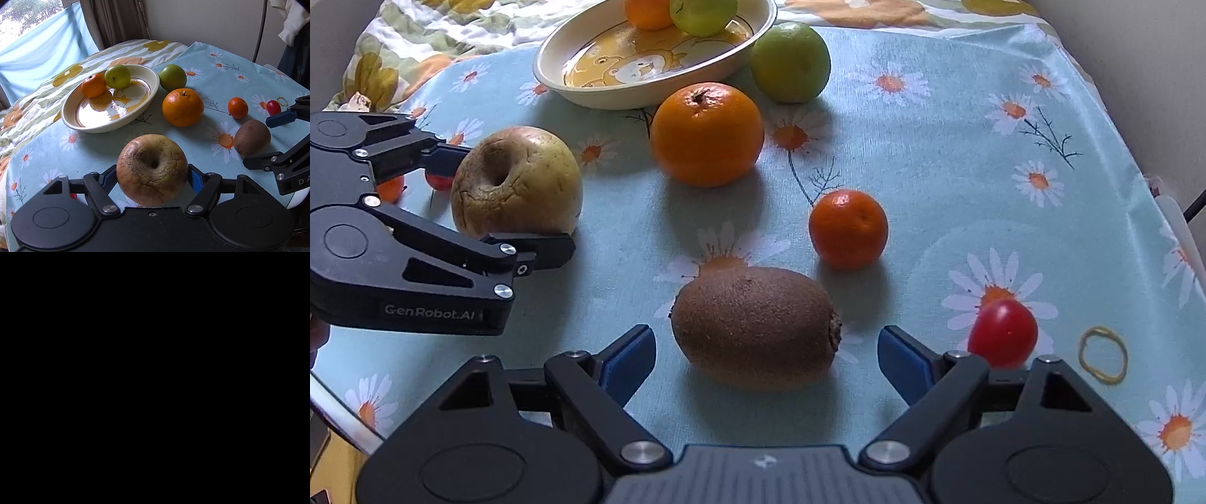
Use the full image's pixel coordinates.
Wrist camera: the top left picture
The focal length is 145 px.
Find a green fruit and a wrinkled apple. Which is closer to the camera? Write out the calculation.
Green fruit: at (117, 76), depth ≈ 26.5 cm
Wrinkled apple: at (152, 169), depth ≈ 11.9 cm
Depths: 11.9 < 26.5
Answer: wrinkled apple
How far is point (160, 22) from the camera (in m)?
1.022
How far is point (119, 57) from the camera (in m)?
0.878
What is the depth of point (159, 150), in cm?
12.6
